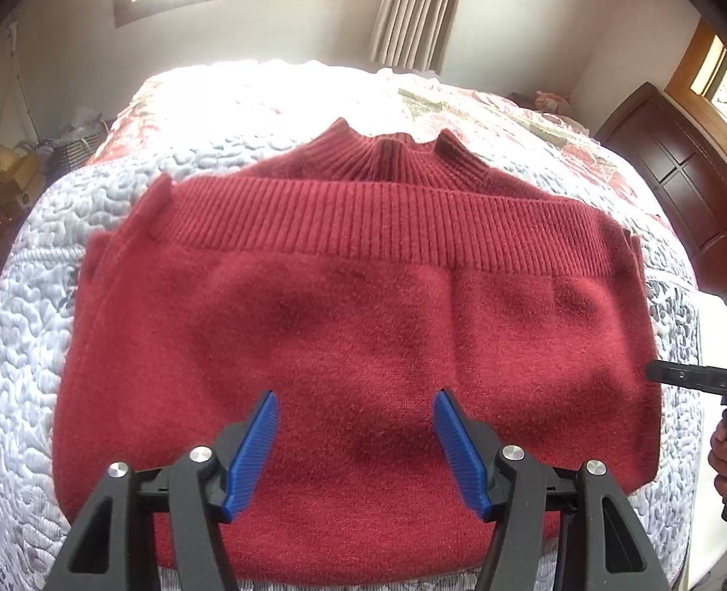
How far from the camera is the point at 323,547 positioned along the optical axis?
12.3cm

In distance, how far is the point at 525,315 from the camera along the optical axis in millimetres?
195

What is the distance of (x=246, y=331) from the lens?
0.556 ft

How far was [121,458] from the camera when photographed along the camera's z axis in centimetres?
10.9

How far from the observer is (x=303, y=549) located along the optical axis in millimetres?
121

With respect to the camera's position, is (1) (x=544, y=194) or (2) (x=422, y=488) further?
(1) (x=544, y=194)

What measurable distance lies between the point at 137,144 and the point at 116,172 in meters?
0.52

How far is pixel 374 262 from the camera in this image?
0.627 feet

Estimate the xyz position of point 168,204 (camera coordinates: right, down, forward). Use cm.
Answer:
(-15.4, -7.5, 19.8)

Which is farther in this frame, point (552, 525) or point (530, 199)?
point (530, 199)

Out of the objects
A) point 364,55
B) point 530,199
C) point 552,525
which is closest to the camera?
point 552,525

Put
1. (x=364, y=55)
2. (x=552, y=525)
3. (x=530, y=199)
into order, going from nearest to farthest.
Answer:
(x=552, y=525), (x=530, y=199), (x=364, y=55)

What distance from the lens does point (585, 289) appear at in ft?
0.66

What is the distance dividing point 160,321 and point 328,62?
150.1 cm

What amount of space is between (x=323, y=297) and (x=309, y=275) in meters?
0.02

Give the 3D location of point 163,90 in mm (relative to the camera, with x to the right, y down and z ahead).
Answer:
(-655, -701, 672)

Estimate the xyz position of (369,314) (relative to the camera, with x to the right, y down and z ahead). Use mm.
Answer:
(4, 11, 181)

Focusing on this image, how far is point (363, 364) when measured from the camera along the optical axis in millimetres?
168

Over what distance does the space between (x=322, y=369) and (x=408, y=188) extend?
142 mm

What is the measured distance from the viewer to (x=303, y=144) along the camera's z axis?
0.23 metres

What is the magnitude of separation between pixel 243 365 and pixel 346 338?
63 mm

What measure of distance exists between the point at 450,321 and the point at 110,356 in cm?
21.5
